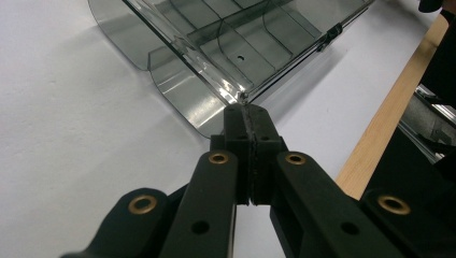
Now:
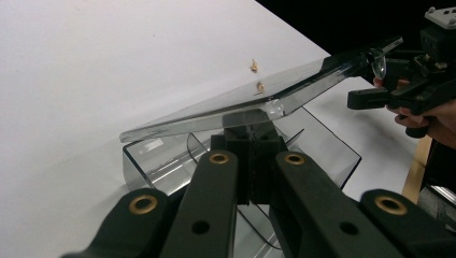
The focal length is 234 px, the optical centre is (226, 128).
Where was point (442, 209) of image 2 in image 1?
[438, 125]
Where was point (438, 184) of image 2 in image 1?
[439, 102]
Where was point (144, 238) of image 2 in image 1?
on the gripper
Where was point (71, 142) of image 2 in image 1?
out of view
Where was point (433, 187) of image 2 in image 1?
[434, 105]
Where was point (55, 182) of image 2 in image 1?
[10, 15]
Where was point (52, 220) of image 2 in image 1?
[13, 50]
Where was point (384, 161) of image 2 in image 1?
[391, 37]
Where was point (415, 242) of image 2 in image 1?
on the gripper
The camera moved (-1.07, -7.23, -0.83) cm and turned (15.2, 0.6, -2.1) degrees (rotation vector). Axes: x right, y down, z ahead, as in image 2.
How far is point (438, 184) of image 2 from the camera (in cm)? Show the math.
In image 1: (439, 102)
Lens distortion: small
With the camera's turn undone = (439, 102) rotated by (-15.2, -0.6, 2.1) degrees = (436, 172)
Disparity in y = 172 - 184 = -12 px
Pixels from centre = 172 - 128 = 44 px
Depth = (focal length * move down - pixels from centre * move ahead) / disparity = (234 * (-7.23) - 44 * (-0.83)) / (-12) = (-1691.82 - (-36.52)) / (-12) = -1655.3 / (-12) = 137.9 cm
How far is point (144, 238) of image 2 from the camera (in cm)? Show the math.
In image 1: it moves with the camera, so can't triangulate
Depth: about 5.0 cm
